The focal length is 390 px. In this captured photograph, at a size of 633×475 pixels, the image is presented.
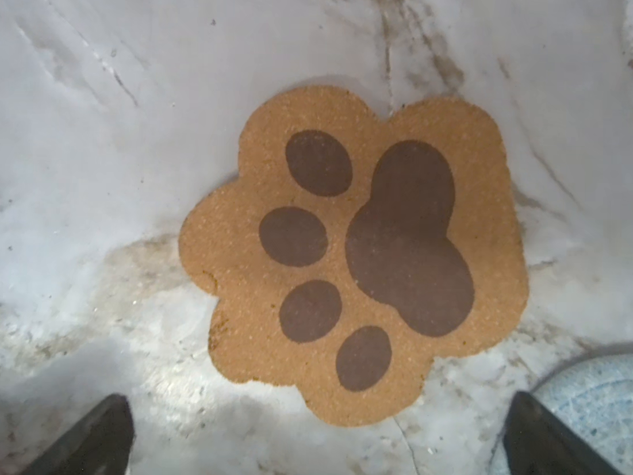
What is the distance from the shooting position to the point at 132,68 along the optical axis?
12.8 centimetres

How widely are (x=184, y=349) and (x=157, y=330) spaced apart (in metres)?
0.01

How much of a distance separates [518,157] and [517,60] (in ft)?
0.11

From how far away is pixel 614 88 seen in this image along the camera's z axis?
13.7 cm

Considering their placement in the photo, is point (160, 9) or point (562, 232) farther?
point (562, 232)

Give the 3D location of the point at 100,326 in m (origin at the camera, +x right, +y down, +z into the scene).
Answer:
(-0.080, 0.030, 0.148)

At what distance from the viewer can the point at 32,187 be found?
136 millimetres

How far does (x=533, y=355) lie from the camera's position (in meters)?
0.16

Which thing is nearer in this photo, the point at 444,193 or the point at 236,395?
the point at 444,193

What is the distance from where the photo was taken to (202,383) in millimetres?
155

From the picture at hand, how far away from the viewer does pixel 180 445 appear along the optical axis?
16.0 centimetres

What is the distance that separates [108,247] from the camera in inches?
5.57

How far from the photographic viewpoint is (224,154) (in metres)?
0.14

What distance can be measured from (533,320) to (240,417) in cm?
12.0

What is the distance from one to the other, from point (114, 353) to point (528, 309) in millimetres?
159

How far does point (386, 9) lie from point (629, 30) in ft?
0.29

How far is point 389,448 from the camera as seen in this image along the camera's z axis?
16.5 cm

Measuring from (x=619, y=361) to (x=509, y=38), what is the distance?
123 mm

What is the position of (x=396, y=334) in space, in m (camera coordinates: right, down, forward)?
(0.029, 0.033, 0.147)

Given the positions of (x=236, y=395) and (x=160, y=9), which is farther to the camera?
(x=236, y=395)

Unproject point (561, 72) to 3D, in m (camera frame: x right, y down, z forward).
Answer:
(0.089, -0.056, 0.134)
